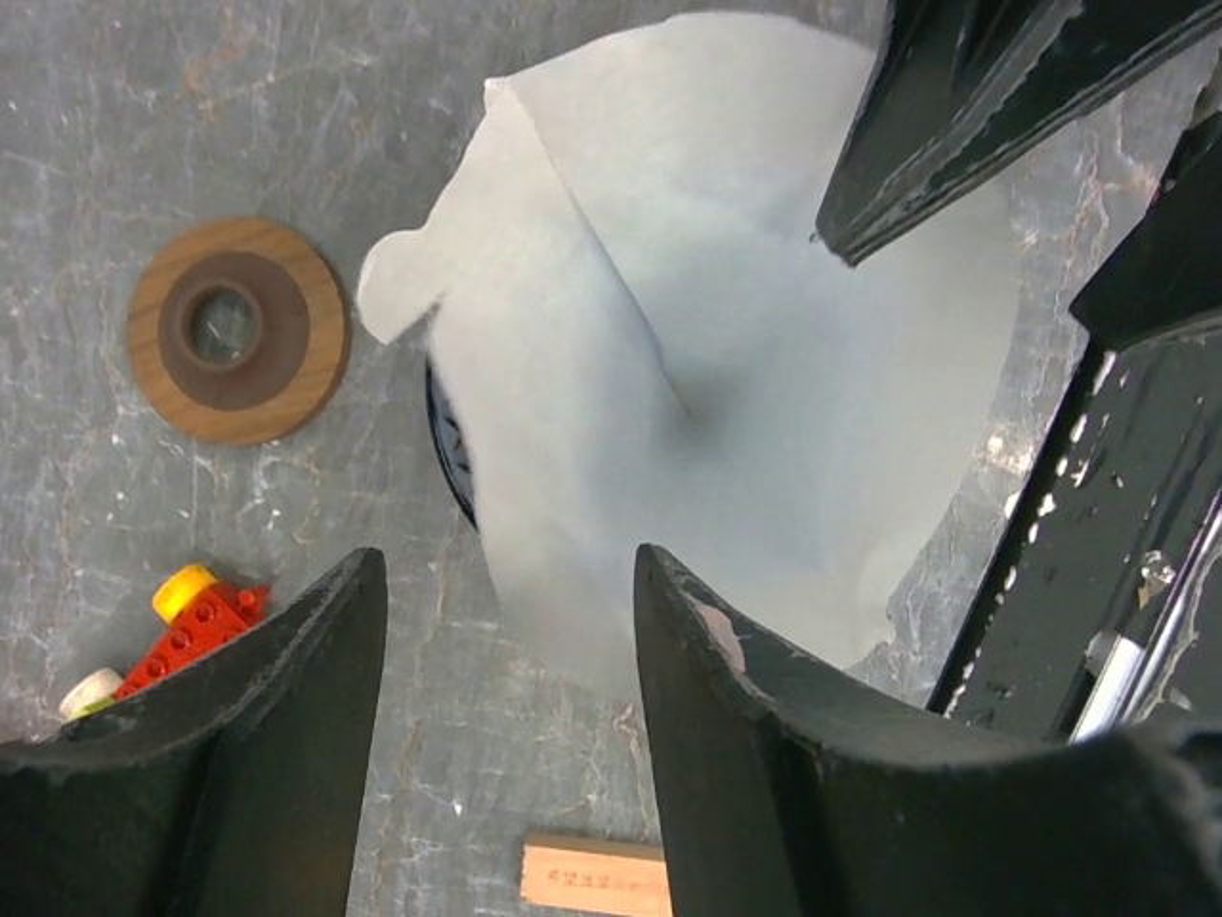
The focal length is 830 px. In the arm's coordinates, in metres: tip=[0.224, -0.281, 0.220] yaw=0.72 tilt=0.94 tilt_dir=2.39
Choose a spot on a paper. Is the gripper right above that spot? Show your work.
Paper: at (653, 211)
Spot straight below the gripper: (575, 528)
Error right in the picture ≈ 0.028 m
Error up in the picture ≈ 0.065 m
Picture right, in the arm's axes = (cos(yaw), sin(yaw)) = (cos(0.72), sin(0.72)) = (0.752, 0.659)
Picture up, in the arm's axes = (-sin(yaw), cos(yaw)) = (-0.659, 0.752)
Move = error right · picture right + error up · picture up = 0.028 · (0.752, 0.659) + 0.065 · (-0.659, 0.752) = (-0.022, 0.067) m
Goal = tip + move = (0.224, -0.281) + (-0.022, 0.067) = (0.202, -0.214) m
Length of the move = √((-0.022)² + 0.067²) = 0.071 m
Lined up (within 0.02 m)? 0.071 ≥ 0.02, so no
